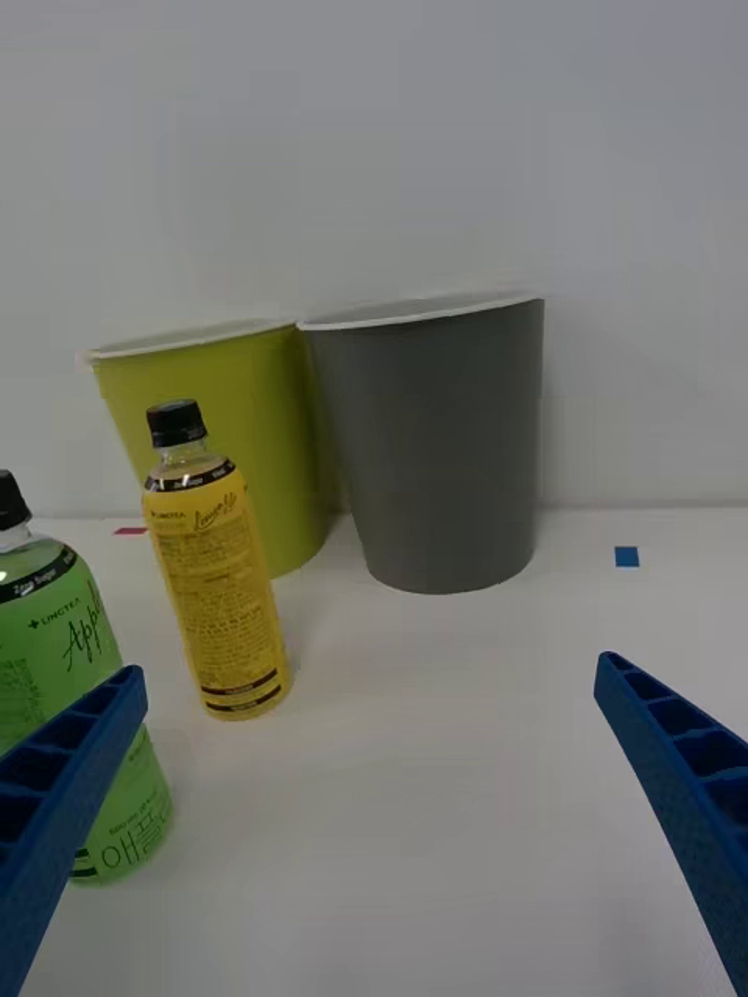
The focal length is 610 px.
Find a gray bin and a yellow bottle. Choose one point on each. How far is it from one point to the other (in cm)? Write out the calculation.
Gray bin: pixel (437, 430), depth ~ 44.8 cm
Yellow bottle: pixel (201, 521), depth ~ 34.9 cm
Offset in the image plane ~ 15.8 cm
Depth offset = 44.8 - 34.9 = 9.9 cm
Straight-line distance = sqrt(offset in the image plane**2 + depth offset**2) = sqrt(15.8**2 + 9.9**2) = 18.6 cm
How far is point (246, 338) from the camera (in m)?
0.488
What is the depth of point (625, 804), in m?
0.302
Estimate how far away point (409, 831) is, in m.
0.305
